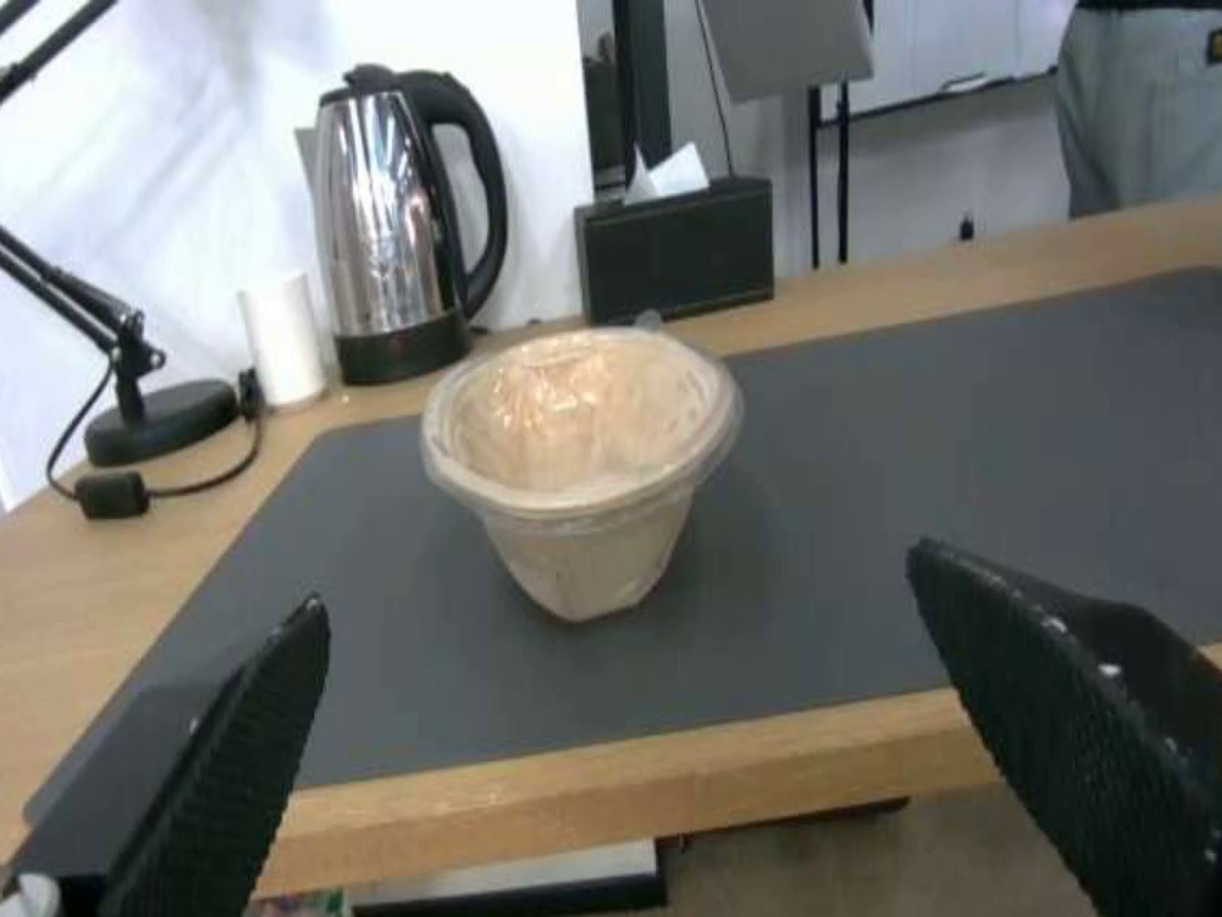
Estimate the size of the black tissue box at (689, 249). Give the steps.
True size ≈ 20.3 cm
Edges: (580, 272), (771, 233)
Size in the image = √((771 − 580)² + (272 − 233)²) = 195 px
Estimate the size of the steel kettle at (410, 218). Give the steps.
True size ≈ 20.0 cm
Edges: (316, 231), (506, 206)
Size in the image = √((506 − 316)² + (231 − 206)²) = 192 px
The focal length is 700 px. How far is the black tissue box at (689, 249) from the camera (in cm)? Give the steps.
Distance = focal length × true size ÷ size in the image = 700 × 20.3 ÷ 195 = 72.9 cm
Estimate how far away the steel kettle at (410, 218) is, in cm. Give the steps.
Distance = focal length × true size ÷ size in the image = 700 × 20.0 ÷ 192 = 72.9 cm
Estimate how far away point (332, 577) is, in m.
0.386
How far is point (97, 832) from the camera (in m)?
0.070
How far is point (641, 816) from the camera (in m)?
0.223
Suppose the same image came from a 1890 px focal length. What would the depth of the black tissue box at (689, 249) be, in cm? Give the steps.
Distance = focal length × true size ÷ size in the image = 1890 × 20.3 ÷ 195 = 196.8 cm
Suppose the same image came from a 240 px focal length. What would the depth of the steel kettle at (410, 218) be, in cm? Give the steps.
Distance = focal length × true size ÷ size in the image = 240 × 20.0 ÷ 192 = 25.0 cm
